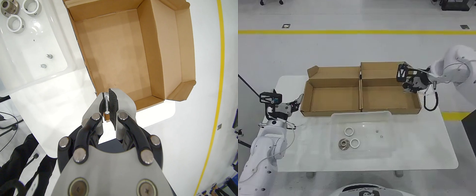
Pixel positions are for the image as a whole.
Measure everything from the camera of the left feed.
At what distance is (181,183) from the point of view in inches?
78.95

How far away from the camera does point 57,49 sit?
0.874ft

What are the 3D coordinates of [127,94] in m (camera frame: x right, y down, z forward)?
(0.048, 0.000, 0.340)

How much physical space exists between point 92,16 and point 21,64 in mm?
260

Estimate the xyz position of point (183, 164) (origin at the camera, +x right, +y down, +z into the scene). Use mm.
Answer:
(1449, 1462, 1749)

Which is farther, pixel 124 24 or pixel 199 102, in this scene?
pixel 199 102

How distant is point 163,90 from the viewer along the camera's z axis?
29.4 centimetres

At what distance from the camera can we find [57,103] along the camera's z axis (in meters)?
0.311

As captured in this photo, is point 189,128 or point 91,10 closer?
point 91,10

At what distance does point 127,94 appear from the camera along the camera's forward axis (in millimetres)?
340

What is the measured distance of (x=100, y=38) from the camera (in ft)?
0.911

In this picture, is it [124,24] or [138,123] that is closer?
[124,24]

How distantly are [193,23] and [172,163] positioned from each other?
7.844ft

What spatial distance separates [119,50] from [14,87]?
1.185ft

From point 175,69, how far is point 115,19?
29.1 cm

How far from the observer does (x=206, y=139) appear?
63.94 inches

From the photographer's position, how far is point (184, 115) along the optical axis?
1.379m
